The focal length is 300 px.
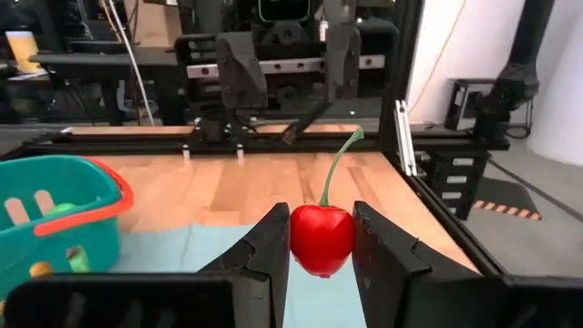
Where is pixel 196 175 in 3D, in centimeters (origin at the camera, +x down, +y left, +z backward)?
(1.5, 17.5, -52.5)

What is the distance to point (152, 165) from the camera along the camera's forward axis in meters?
0.555

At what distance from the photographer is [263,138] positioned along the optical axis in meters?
0.624

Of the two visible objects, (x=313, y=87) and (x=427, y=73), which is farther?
(x=427, y=73)

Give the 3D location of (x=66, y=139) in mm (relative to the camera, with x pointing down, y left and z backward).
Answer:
(-58, 483, -617)

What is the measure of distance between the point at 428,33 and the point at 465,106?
0.841m

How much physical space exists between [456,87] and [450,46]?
1.460 feet

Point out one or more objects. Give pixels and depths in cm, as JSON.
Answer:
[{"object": "red cherry", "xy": [321, 239], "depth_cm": 9.4}]

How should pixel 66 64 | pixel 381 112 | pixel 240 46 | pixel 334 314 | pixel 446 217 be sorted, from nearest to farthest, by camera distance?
pixel 240 46 < pixel 334 314 < pixel 446 217 < pixel 381 112 < pixel 66 64

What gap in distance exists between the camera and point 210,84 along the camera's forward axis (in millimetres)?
257

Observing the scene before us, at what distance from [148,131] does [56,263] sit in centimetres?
48.7

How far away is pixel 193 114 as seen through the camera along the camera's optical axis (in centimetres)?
91.8

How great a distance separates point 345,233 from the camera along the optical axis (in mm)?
96

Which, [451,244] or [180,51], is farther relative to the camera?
[451,244]

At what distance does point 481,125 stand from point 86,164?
0.727 m

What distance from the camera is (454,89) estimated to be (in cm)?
297.2

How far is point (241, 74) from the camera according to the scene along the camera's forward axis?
230 mm

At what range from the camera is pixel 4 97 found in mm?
2979
